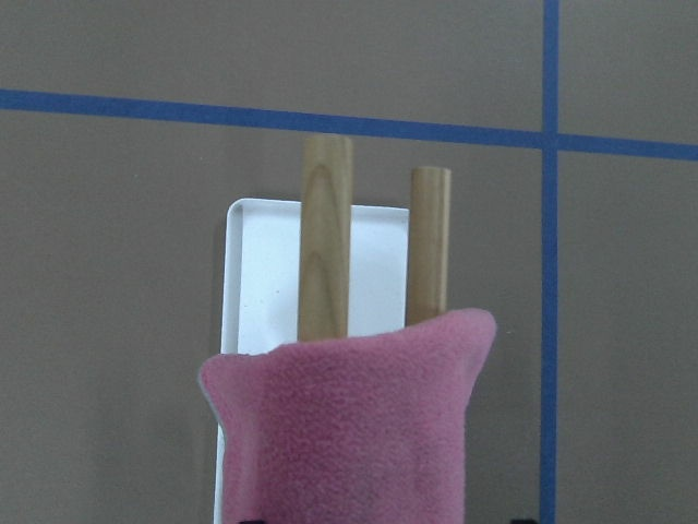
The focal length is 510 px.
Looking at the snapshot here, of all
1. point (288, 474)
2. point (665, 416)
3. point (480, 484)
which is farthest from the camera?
point (665, 416)

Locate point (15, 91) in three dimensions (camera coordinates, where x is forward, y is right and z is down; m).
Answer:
(0.256, -0.169, -0.088)

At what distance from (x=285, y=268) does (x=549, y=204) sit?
16.1 centimetres

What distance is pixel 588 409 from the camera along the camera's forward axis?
30.4 cm

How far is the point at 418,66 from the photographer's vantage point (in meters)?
0.292

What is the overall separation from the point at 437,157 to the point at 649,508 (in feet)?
0.819

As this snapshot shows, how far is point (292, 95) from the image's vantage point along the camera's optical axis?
279 mm

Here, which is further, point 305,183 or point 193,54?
point 193,54

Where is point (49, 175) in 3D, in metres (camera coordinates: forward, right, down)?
(0.258, -0.153, -0.046)

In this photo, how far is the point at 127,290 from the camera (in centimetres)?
26.3

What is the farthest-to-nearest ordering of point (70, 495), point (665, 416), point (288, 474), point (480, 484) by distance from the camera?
point (665, 416)
point (480, 484)
point (70, 495)
point (288, 474)

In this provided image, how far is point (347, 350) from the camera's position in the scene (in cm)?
14.0

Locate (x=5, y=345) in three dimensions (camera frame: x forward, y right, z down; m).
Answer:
(0.252, -0.172, 0.040)

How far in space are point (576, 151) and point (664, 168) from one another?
61 mm

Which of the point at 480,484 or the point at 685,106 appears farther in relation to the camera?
the point at 685,106

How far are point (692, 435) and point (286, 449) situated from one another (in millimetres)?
297

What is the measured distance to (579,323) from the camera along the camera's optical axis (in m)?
0.305

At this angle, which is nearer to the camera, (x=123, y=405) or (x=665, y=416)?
(x=123, y=405)

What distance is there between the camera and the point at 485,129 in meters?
0.298

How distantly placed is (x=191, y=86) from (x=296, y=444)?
8.19 inches

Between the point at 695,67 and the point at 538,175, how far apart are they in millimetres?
133

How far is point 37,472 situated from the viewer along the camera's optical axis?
253 mm

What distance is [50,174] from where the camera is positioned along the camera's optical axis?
25.8cm
